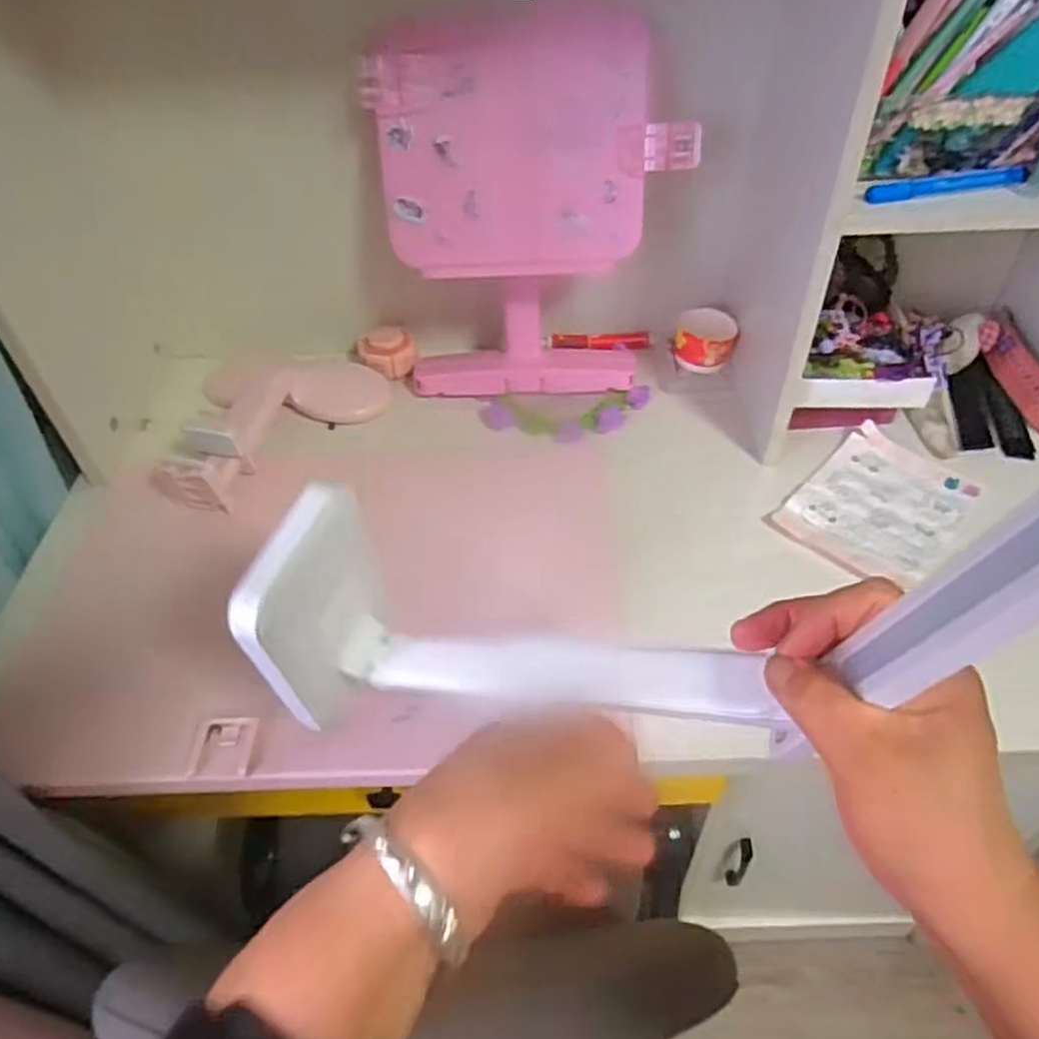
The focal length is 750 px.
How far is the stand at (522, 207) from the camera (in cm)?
70.9
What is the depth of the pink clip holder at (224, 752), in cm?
53.0
